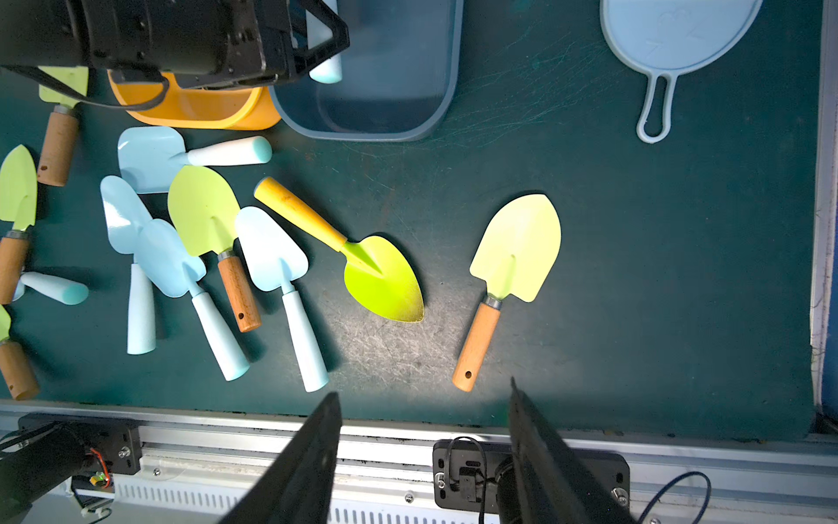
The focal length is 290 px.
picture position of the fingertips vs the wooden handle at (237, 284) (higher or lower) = lower
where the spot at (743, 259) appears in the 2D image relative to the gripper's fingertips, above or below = above
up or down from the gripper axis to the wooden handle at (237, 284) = down
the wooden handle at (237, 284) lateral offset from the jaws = left by 8.3 inches
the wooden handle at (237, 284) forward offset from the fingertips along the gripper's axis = 8.5 inches
